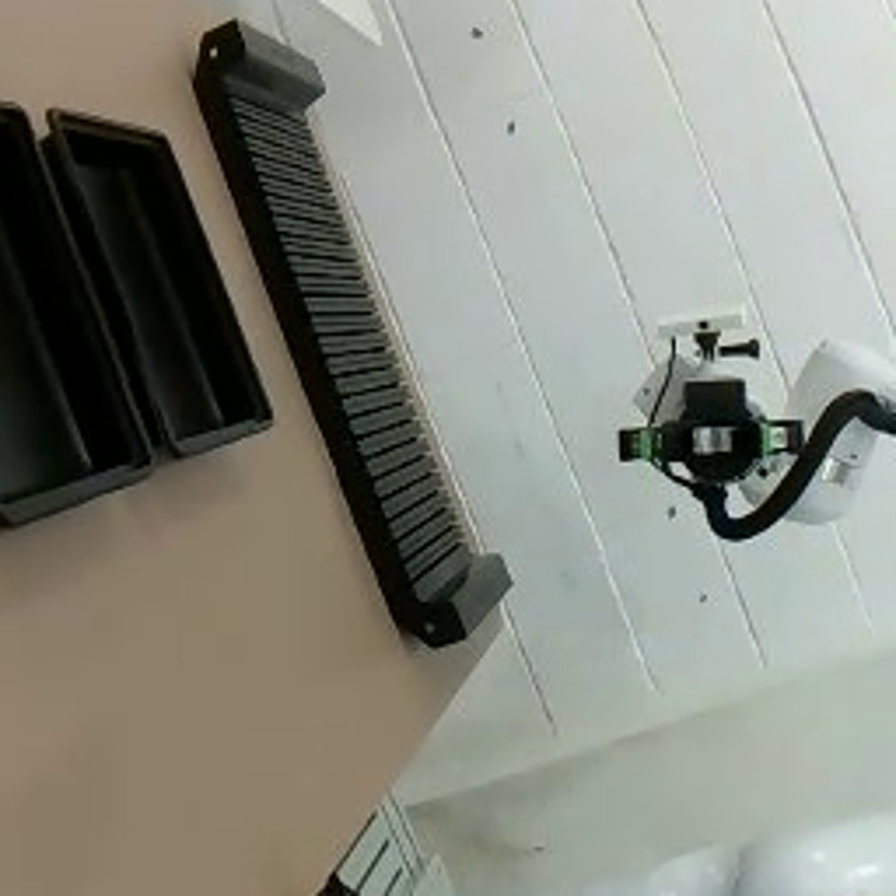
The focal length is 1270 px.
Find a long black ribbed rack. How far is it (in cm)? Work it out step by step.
Location: (442, 586)
Opposite edges: (232, 22), (464, 634)
Span in pixels = sqrt((464 - 232)**2 + (634 - 22)**2) = 654 px
Physical span ~ 47.1 cm
Distance = focal length * physical span / span in pixels = 1270 * 47.1 / 654 = 91.5 cm
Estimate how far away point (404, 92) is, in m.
2.040
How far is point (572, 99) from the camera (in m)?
1.993
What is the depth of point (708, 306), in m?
2.026
